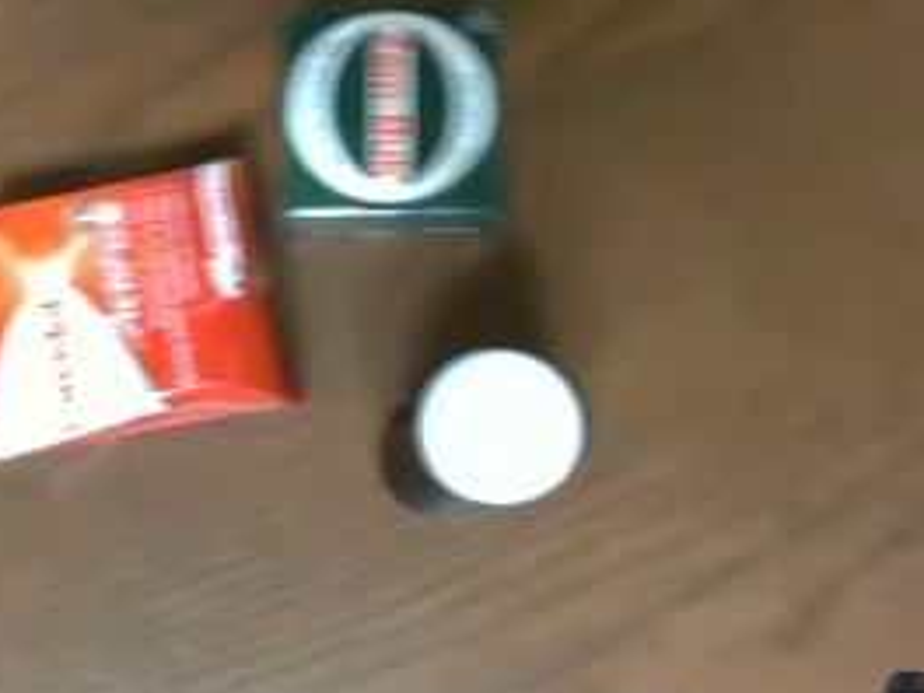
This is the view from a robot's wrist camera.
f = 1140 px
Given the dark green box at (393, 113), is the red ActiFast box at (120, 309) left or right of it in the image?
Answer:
left
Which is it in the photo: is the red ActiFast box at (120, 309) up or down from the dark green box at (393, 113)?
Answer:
down
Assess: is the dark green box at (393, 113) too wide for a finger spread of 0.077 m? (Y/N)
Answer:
N
